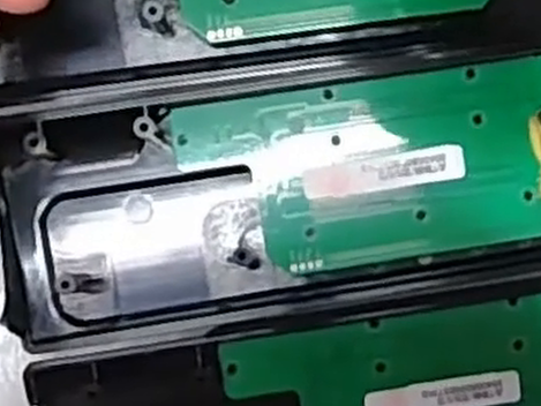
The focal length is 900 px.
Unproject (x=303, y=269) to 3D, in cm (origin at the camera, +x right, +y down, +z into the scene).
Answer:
(1.0, 2.0, 27.2)

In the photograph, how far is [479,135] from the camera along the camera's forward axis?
27.3cm

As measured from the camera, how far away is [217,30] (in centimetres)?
27.4

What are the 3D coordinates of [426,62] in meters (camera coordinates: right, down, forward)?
(0.047, -0.042, 0.275)

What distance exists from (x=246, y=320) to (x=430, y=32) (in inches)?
4.09

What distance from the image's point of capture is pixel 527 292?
273mm

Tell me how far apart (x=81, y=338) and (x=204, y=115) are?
77 mm

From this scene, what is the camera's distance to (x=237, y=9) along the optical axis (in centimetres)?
27.5

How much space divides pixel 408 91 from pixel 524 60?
3.7 cm

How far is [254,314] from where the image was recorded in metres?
0.277

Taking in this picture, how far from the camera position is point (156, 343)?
0.275 meters

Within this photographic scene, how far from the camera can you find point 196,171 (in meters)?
0.277

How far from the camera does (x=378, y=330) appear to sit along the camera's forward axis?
27.2 cm

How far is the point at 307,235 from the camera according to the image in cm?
27.5

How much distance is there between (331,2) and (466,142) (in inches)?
2.28

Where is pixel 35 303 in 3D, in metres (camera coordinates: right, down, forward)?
(-0.069, 0.031, 0.277)

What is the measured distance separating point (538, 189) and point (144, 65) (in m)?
0.125

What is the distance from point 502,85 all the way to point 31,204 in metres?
0.146
